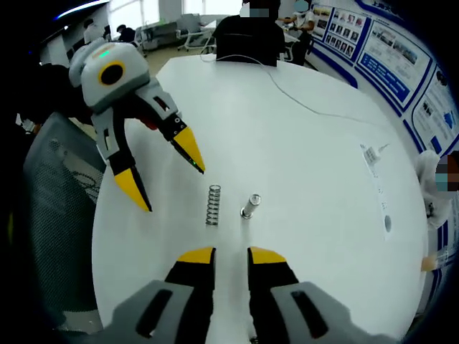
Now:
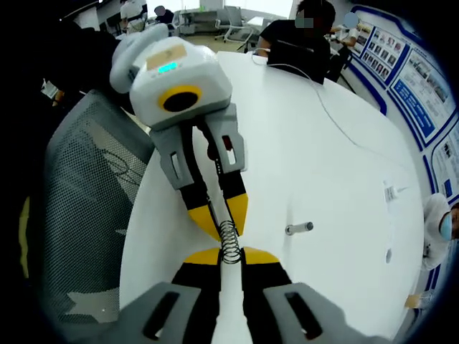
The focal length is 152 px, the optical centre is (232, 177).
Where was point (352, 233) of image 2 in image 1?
[331, 205]
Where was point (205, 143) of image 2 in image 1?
[152, 142]
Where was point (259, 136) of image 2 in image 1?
[204, 124]
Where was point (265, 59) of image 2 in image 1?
[214, 55]
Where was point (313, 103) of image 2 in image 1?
[264, 84]
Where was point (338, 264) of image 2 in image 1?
[322, 243]
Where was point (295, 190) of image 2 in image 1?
[247, 168]
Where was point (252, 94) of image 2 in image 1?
[198, 89]
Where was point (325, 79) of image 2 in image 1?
[278, 62]
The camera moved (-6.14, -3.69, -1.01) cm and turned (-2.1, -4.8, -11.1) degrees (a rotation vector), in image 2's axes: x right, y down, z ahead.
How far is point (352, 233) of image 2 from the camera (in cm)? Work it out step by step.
In image 1: (331, 205)
Lens distortion: too large to triangulate
Depth ≈ 21.2 cm
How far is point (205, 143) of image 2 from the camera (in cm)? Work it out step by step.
In image 1: (152, 142)
Lens distortion: too large to triangulate
Depth ≈ 26.2 cm
